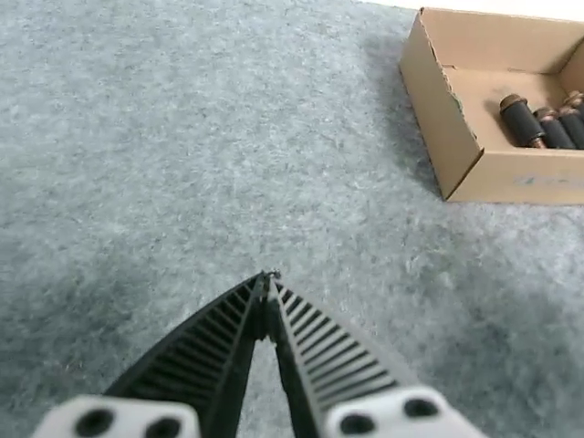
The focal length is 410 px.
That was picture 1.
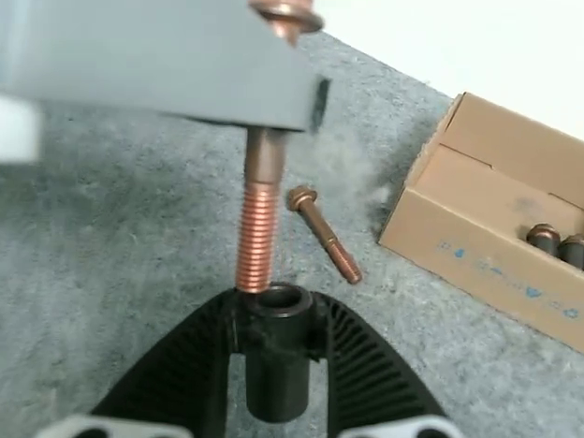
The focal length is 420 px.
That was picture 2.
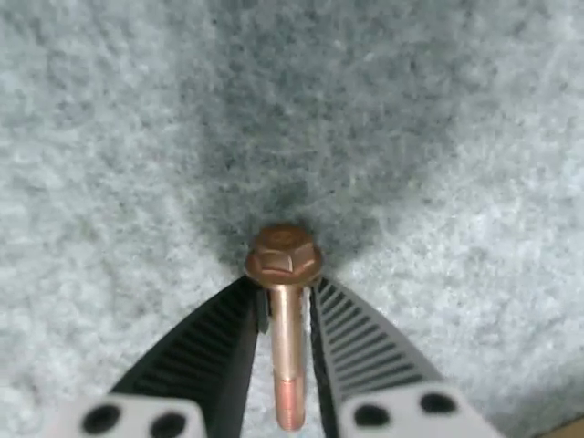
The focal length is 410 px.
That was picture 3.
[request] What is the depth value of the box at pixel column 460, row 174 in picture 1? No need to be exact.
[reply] 26 cm
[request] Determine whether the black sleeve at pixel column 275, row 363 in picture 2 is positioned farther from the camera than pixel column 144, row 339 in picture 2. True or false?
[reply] false
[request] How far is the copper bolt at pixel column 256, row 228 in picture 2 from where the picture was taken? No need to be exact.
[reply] 10 cm
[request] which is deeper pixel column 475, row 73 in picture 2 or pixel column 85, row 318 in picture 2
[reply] pixel column 475, row 73 in picture 2
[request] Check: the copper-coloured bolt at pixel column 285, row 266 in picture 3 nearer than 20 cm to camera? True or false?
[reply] true
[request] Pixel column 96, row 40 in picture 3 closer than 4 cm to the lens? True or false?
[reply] false
